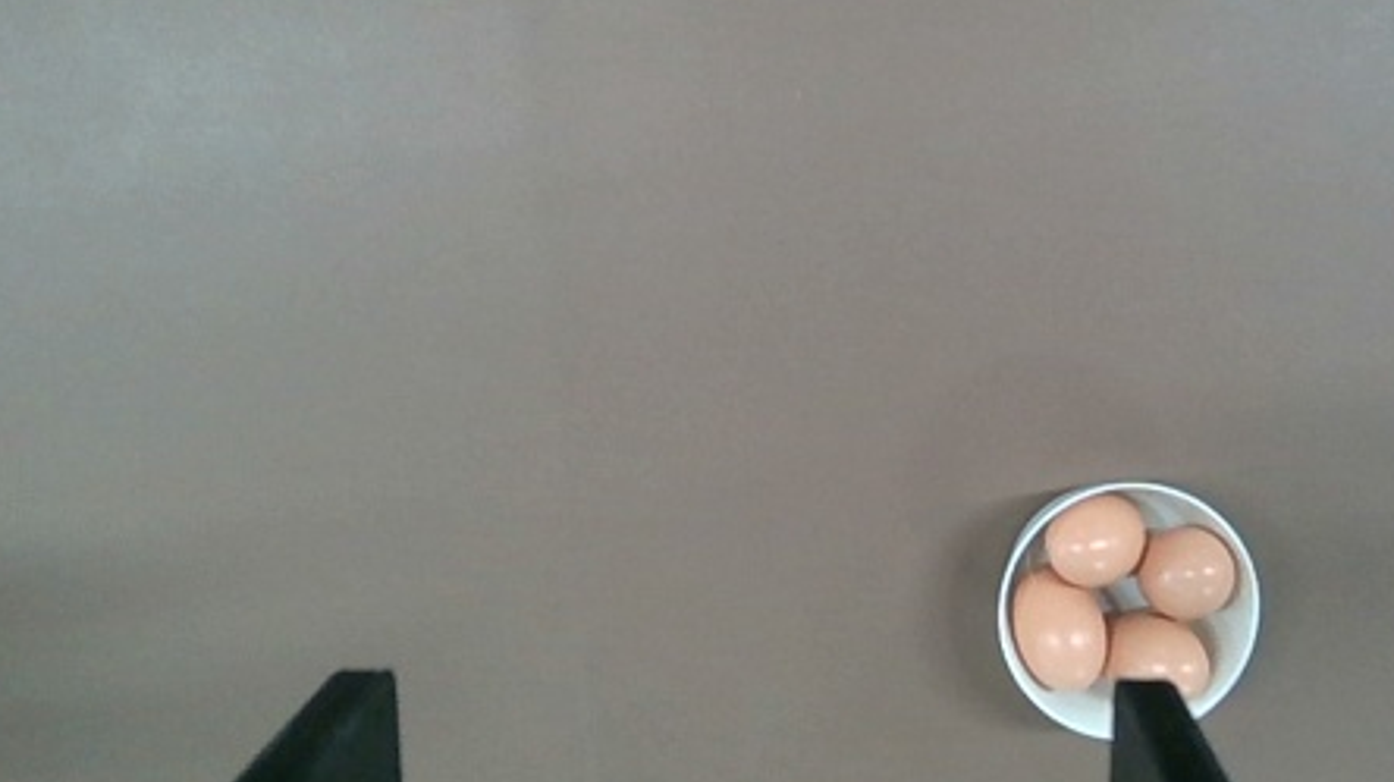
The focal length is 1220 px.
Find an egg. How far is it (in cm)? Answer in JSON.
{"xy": [1059, 620], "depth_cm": 54.0}
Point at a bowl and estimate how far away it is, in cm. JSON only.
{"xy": [1226, 632], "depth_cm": 55.1}
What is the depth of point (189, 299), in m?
0.56
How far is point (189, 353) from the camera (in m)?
0.57
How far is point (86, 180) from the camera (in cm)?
55.9
